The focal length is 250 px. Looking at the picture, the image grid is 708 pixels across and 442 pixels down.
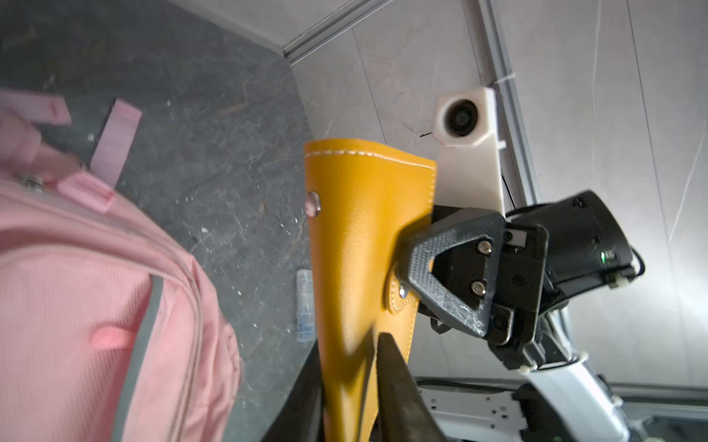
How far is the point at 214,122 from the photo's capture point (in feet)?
1.37

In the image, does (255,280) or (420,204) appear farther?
(255,280)

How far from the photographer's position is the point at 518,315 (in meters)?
0.14

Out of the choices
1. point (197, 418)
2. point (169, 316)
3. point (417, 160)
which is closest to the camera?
point (417, 160)

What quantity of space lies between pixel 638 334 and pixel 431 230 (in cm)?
78.7

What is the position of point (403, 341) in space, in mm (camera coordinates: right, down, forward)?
(22, 53, 106)

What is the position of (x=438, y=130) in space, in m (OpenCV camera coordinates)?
(0.056, -0.050, 0.164)

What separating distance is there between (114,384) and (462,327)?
23.5cm

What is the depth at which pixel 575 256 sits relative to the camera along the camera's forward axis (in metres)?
0.18

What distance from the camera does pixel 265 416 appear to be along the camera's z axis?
0.38m

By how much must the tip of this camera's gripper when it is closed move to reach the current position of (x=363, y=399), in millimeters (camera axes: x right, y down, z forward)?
(4, 4, -17)

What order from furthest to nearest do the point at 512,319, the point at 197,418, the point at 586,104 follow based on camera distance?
the point at 586,104 > the point at 197,418 > the point at 512,319

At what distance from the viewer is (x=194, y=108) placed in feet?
1.27

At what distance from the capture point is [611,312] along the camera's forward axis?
0.56 metres

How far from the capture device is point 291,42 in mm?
674

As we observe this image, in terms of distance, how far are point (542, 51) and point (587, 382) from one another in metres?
0.56

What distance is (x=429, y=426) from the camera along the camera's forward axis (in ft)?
0.19

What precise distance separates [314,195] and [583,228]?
0.21m

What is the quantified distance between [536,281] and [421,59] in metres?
0.61

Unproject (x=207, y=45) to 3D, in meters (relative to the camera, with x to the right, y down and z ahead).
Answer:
(-0.258, -0.272, 0.438)

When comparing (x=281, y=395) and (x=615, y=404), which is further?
(x=281, y=395)

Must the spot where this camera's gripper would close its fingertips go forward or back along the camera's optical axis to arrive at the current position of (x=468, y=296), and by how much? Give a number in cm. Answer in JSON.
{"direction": "forward", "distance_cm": 4.1}

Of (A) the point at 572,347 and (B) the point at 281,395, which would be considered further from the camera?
(B) the point at 281,395

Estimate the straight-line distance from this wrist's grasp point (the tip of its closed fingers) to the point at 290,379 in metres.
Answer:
0.43

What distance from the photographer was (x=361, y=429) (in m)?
0.08

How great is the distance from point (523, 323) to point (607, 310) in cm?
66.5

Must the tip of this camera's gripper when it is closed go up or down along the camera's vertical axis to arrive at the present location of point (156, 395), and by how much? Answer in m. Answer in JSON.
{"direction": "down", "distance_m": 0.092}
